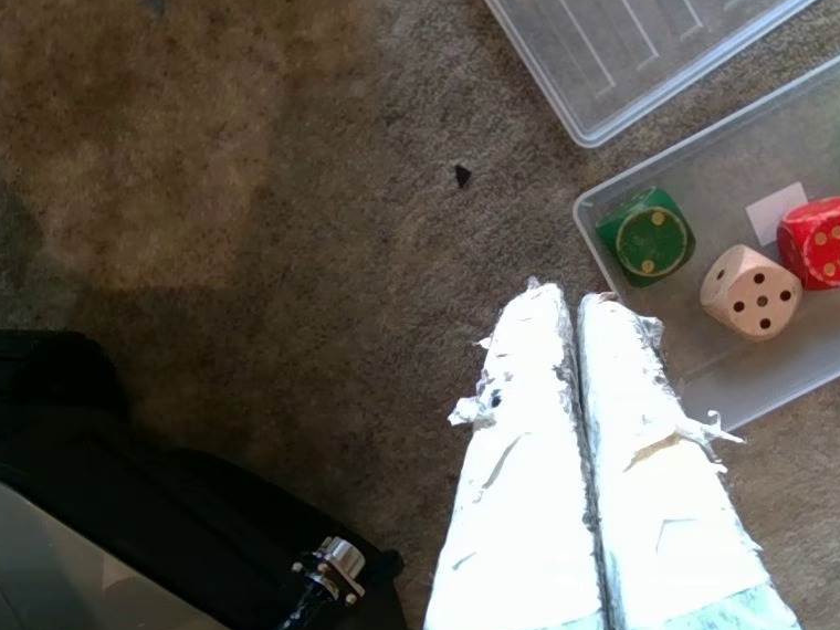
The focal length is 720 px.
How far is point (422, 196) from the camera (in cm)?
49.7
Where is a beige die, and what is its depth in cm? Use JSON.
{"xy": [752, 292], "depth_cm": 45.5}
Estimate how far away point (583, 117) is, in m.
0.47
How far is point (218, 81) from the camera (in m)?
0.48
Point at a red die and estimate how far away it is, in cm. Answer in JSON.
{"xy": [829, 242], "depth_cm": 44.8}
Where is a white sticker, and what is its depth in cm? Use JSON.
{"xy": [776, 212], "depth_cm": 49.1}
